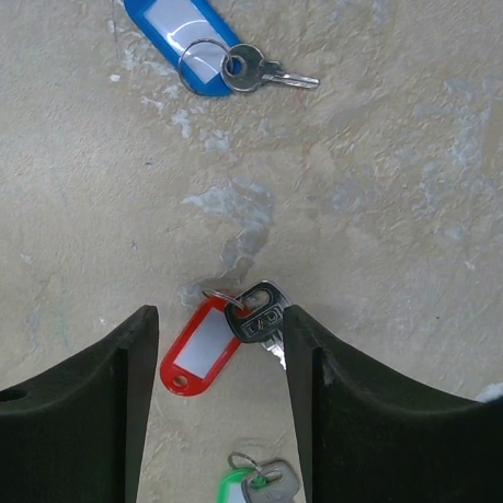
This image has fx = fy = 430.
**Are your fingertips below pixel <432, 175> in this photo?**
Yes

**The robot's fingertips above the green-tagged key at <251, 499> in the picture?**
Yes

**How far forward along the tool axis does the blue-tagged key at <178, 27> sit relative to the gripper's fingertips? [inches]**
2.7 in

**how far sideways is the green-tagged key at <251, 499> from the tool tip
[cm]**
Right: 1.4 cm

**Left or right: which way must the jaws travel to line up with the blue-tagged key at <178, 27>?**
Left

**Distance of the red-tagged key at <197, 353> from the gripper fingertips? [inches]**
1.3 in

